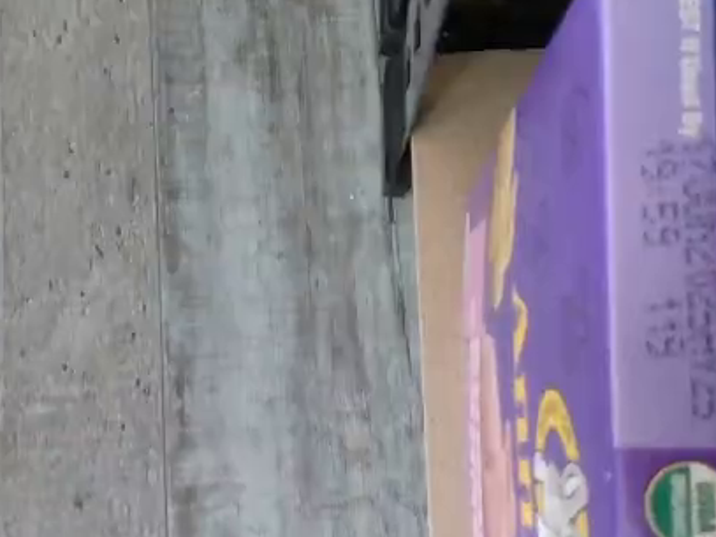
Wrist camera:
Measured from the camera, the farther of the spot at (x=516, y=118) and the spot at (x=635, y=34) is the spot at (x=516, y=118).
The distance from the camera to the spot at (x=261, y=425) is 39 cm.
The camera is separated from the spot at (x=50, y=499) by 38 cm.
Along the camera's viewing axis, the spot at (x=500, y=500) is 20 cm out.
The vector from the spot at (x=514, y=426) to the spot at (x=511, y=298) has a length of 2 cm.
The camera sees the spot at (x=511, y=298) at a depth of 19 cm.
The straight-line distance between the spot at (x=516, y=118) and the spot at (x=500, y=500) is 7 cm.
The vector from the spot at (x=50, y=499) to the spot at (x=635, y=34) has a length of 31 cm.
